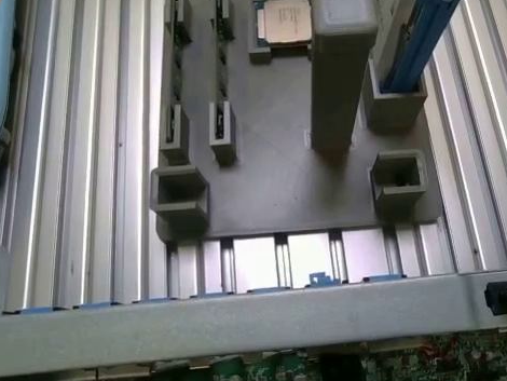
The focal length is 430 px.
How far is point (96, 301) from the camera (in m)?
0.291
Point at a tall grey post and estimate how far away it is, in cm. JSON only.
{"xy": [344, 16], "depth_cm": 19.1}
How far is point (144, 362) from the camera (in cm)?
12.0
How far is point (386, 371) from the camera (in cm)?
26.0
